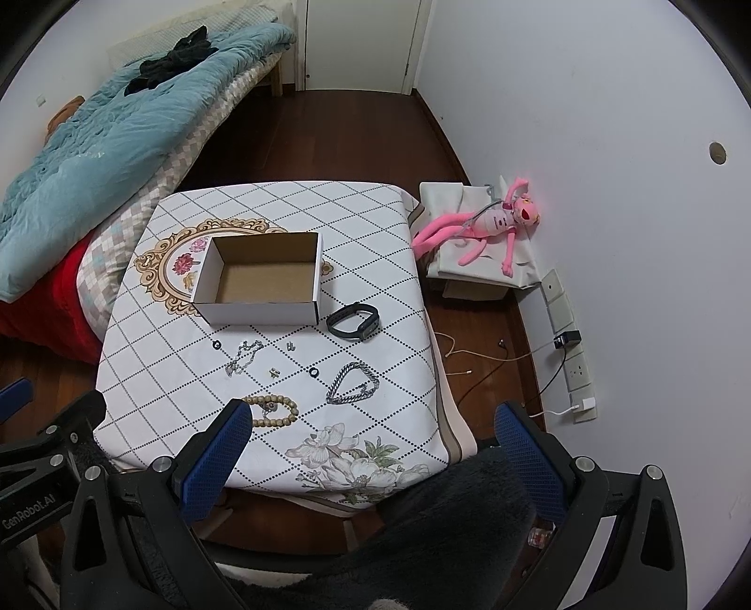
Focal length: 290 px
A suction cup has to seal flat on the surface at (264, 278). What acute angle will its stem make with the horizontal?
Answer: 88 deg
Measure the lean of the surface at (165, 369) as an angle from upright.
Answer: 90 deg
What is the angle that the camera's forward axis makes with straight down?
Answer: 30 deg
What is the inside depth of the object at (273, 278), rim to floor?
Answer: 70 millimetres
